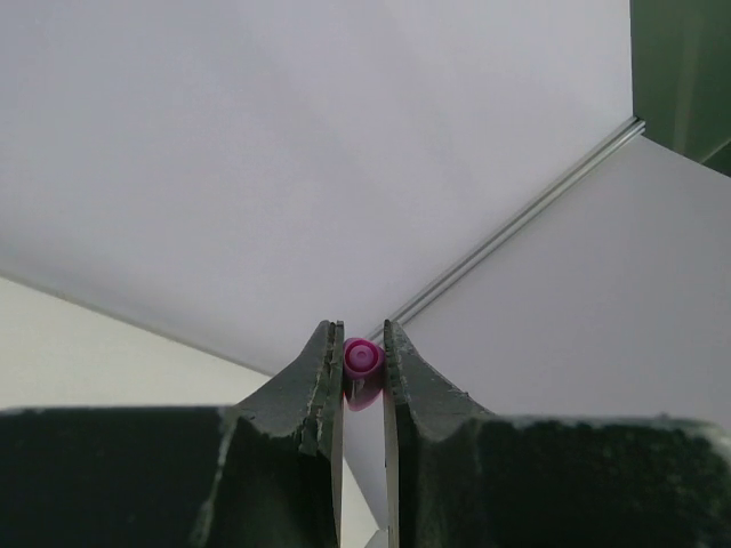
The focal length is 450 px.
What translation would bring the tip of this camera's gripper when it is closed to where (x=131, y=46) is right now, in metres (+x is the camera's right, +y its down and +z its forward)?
(-0.240, -0.256, 0.305)

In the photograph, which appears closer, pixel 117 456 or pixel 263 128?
pixel 117 456

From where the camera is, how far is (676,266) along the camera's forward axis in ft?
2.59

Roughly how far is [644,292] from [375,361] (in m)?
0.84

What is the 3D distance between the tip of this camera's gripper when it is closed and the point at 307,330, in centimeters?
76.6

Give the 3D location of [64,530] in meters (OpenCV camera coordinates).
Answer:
(-0.020, 0.016, 0.029)

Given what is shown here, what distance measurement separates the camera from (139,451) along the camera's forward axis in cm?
3.2

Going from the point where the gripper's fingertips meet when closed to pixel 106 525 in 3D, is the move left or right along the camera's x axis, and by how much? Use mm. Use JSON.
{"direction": "left", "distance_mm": 17}

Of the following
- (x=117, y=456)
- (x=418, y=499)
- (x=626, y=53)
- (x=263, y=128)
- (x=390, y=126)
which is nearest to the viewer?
(x=117, y=456)

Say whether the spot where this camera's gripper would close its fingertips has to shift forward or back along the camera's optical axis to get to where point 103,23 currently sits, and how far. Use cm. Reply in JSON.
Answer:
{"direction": "forward", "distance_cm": 28.2}

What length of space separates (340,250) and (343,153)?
0.627ft

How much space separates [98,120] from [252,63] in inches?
7.16

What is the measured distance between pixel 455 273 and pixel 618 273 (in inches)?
12.58

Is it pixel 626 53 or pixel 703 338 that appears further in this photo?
pixel 626 53

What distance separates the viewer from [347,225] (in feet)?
2.52

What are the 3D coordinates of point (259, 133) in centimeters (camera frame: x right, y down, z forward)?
(-13.9, -19.0, 58.2)

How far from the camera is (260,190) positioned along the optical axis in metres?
0.64

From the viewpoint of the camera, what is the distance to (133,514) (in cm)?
2.9

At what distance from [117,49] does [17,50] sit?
0.08 metres

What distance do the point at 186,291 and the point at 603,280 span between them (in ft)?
2.45

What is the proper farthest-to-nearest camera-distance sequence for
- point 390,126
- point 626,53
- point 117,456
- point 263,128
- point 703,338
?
point 626,53 > point 703,338 > point 390,126 > point 263,128 > point 117,456

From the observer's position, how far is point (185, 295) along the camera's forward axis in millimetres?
695

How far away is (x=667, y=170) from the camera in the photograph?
33.98 inches

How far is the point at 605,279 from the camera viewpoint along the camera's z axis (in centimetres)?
84.5

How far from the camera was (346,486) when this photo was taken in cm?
84.0

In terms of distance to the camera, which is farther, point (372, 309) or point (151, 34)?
point (372, 309)

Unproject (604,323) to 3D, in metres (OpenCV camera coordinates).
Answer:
(0.438, 0.083, 0.816)
